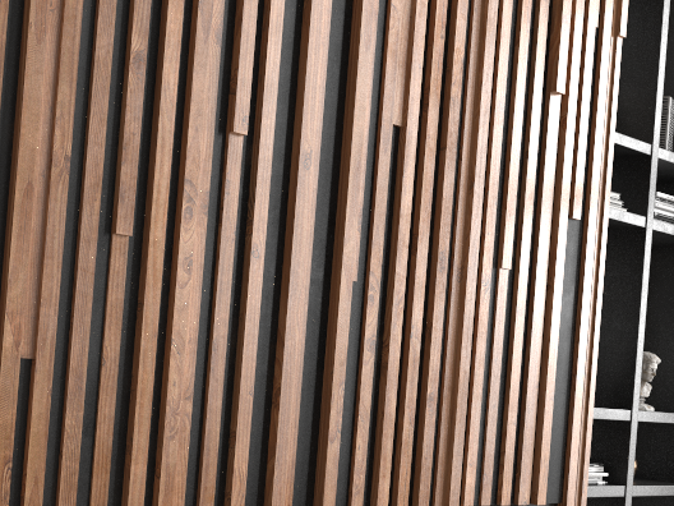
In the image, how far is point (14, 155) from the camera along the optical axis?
246 cm

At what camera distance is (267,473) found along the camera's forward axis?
288 cm

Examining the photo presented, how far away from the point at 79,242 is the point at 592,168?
1.93 m

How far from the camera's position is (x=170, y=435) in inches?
105

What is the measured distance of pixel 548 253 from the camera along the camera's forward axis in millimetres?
3652

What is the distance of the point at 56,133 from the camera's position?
252 cm

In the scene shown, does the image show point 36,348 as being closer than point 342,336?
Yes

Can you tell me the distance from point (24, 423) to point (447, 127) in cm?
154

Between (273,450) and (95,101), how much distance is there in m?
0.98

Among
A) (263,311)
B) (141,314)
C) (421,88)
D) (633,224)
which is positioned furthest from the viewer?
(633,224)

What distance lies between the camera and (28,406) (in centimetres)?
246

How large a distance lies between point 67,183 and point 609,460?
2.58 metres

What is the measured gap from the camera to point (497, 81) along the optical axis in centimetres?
350

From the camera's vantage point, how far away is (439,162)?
11.0 ft

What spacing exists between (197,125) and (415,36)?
808 millimetres

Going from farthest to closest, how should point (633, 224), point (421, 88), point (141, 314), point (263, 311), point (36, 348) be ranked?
1. point (633, 224)
2. point (421, 88)
3. point (263, 311)
4. point (141, 314)
5. point (36, 348)

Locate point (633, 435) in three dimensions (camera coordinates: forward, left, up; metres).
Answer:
(4.22, -1.14, -0.70)

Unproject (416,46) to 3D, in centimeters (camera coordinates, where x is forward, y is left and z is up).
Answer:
(325, -23, 58)

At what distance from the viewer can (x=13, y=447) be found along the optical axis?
244cm

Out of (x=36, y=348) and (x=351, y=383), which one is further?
(x=351, y=383)

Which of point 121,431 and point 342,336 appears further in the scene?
point 342,336

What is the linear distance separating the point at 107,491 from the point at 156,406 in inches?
9.2

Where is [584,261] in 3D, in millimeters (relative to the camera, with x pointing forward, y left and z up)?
(3778, -836, -30)
